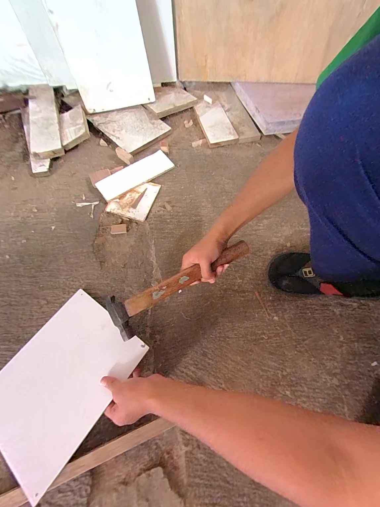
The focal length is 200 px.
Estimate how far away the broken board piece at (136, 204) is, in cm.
59.8
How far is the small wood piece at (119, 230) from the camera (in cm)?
56.3
